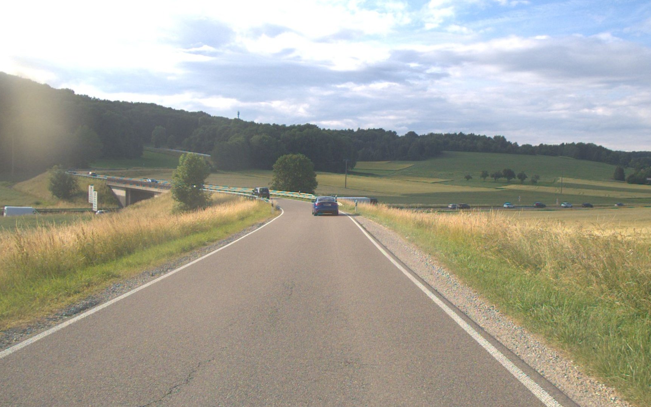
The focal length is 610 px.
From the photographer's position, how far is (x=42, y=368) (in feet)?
18.3

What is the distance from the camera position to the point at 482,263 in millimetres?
13946

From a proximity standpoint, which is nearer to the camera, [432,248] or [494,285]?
[494,285]

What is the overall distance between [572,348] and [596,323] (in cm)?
91

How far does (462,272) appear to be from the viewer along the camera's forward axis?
43.6 ft

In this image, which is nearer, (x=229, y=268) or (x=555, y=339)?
(x=555, y=339)

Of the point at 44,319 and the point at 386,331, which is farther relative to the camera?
the point at 44,319

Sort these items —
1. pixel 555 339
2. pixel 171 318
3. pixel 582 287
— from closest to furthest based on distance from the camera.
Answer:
pixel 555 339
pixel 171 318
pixel 582 287

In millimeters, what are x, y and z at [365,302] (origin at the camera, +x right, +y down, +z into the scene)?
(607, 1420, 9229)

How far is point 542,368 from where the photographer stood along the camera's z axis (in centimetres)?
578

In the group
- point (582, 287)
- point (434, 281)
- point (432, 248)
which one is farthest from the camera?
point (432, 248)

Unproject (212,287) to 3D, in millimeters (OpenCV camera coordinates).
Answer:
(-1961, 1401, 10758)

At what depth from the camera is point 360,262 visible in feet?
50.3

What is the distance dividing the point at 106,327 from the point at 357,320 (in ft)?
10.1

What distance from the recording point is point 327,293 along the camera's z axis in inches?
401

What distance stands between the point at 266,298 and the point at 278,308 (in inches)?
35.8

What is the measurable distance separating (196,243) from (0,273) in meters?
9.04

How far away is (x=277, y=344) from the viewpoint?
6489mm

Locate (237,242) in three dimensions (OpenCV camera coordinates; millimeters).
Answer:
(-3150, 1324, 22004)

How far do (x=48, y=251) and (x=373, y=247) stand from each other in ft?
33.4

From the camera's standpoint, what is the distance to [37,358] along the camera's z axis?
6.01 metres

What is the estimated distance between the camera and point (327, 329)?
7362mm

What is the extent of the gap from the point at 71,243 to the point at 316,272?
5.96 m
